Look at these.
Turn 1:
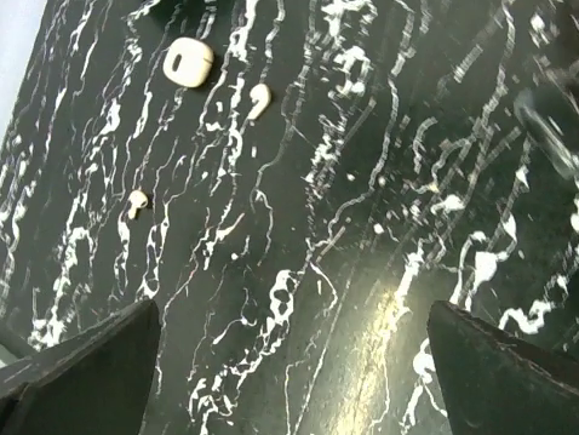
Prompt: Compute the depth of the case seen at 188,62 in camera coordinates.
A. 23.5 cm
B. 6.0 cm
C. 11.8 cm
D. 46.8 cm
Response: D

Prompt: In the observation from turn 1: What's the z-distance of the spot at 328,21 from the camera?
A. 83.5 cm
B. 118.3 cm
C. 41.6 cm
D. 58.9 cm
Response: C

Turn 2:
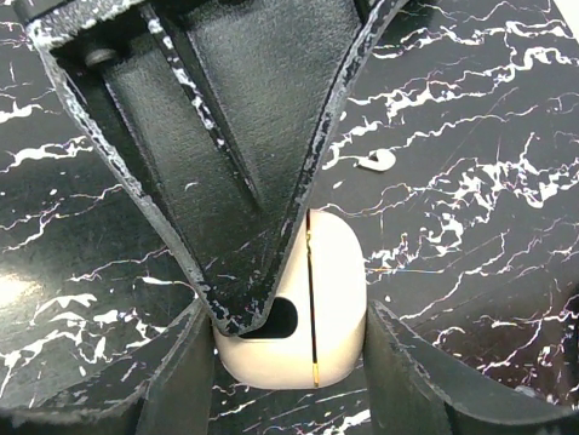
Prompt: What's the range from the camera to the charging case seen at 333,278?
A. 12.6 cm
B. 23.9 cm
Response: A

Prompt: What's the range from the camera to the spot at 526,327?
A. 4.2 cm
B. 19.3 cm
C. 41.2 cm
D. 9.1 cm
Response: C

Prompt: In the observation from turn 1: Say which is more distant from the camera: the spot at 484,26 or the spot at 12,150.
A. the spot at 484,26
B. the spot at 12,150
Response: B

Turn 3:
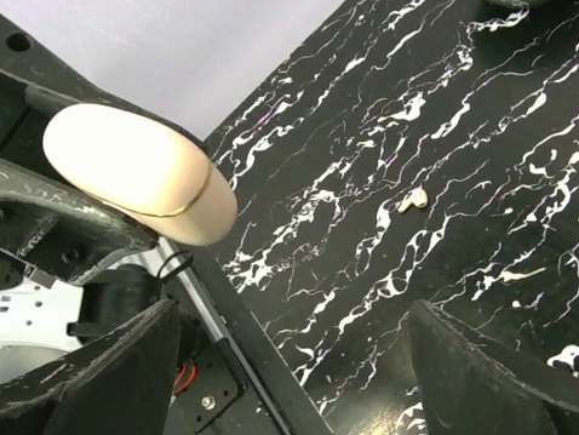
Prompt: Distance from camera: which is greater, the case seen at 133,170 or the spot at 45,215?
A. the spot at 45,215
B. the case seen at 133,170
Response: A

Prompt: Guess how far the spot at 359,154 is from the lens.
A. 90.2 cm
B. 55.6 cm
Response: B

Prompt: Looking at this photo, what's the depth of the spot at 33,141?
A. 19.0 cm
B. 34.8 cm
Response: A

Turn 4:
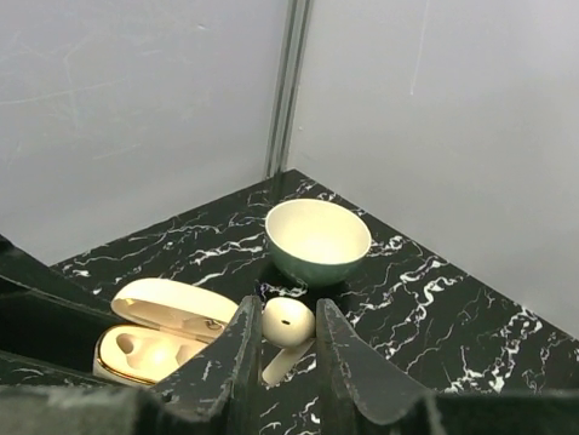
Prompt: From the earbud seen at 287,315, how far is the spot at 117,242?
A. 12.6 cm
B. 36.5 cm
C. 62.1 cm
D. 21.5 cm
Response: C

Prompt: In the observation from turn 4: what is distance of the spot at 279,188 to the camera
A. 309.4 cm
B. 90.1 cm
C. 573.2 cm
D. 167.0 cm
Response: B

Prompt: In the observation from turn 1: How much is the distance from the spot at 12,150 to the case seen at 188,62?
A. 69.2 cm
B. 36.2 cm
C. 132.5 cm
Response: B

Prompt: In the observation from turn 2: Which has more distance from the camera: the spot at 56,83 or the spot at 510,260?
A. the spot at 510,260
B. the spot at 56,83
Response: A

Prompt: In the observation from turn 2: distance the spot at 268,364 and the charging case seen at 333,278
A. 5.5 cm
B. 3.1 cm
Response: B

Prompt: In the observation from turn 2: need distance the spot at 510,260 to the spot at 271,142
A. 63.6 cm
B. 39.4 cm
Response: B

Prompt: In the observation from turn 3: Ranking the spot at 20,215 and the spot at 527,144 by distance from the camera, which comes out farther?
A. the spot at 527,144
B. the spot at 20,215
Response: A

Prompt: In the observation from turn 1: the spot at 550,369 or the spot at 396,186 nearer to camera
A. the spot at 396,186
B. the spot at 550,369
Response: B

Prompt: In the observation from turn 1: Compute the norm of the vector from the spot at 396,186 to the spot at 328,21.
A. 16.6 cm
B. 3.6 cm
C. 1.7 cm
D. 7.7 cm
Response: A

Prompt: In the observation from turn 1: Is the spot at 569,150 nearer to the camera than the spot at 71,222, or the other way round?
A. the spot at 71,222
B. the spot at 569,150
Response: B

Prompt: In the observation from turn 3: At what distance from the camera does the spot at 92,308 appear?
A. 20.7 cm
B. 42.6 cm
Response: B

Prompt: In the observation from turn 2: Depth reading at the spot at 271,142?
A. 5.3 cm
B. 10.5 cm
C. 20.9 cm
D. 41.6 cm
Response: B

